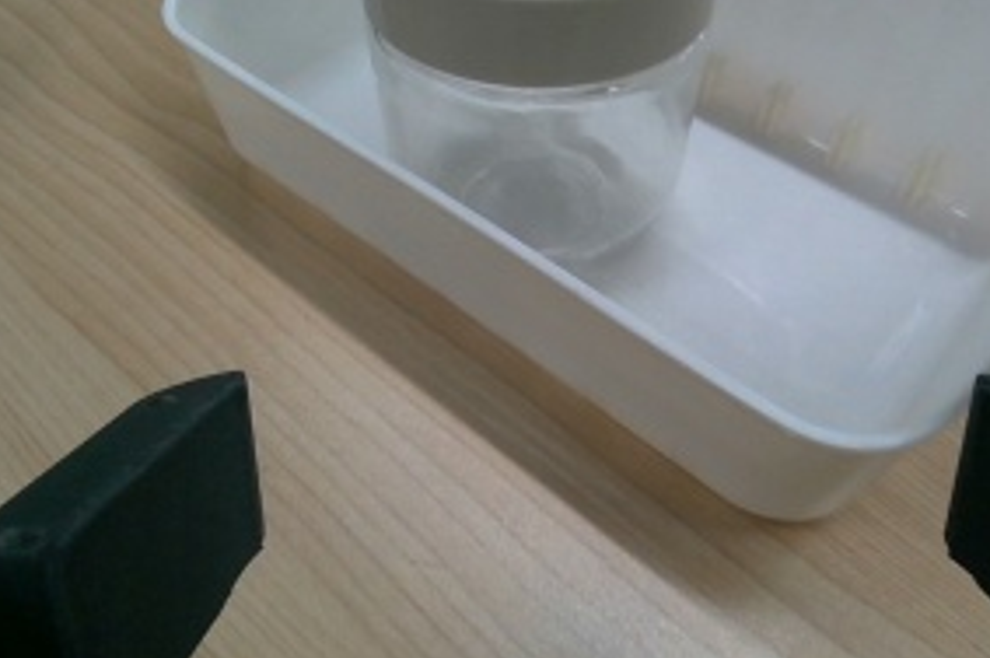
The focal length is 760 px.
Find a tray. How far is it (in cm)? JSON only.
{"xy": [771, 449], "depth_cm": 14.0}
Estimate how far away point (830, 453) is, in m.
0.131
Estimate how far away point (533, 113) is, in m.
0.158
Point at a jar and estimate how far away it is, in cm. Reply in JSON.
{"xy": [536, 99], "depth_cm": 15.4}
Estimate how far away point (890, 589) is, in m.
0.165
